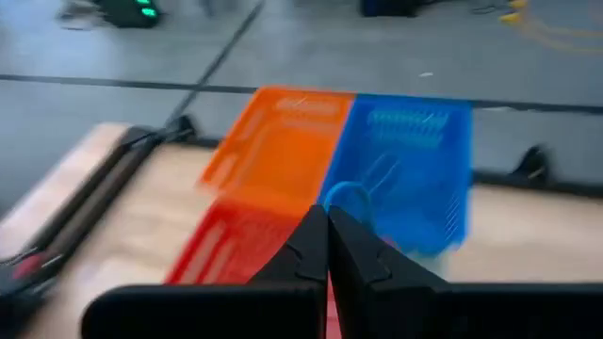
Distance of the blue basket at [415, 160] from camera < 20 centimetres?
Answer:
No.
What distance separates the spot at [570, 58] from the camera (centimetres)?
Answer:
~187.7 centimetres.
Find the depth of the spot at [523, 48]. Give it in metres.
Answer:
~2.008 metres.
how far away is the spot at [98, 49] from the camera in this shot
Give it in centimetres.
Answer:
~275.4 centimetres.
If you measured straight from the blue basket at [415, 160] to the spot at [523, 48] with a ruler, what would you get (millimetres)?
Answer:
~2294 millimetres.
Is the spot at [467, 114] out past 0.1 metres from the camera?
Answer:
Yes.
